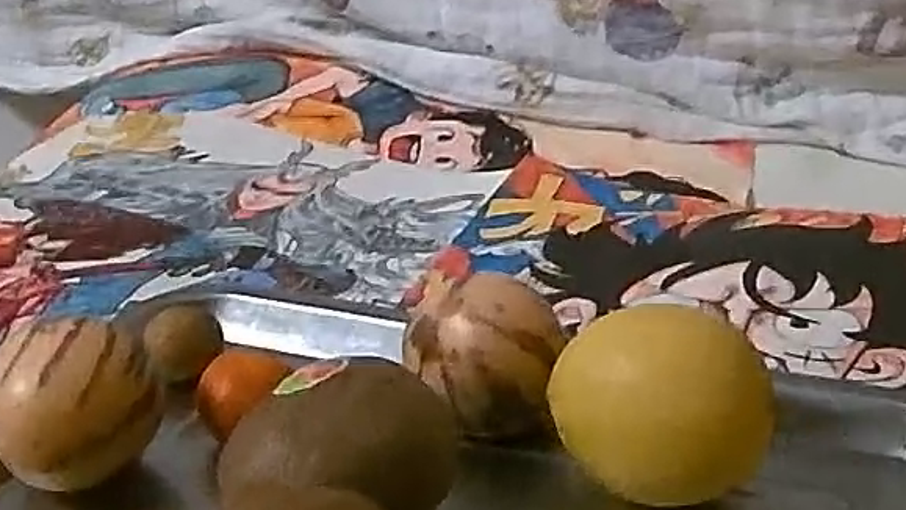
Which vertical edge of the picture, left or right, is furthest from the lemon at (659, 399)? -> left
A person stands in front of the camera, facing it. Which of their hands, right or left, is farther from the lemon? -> right
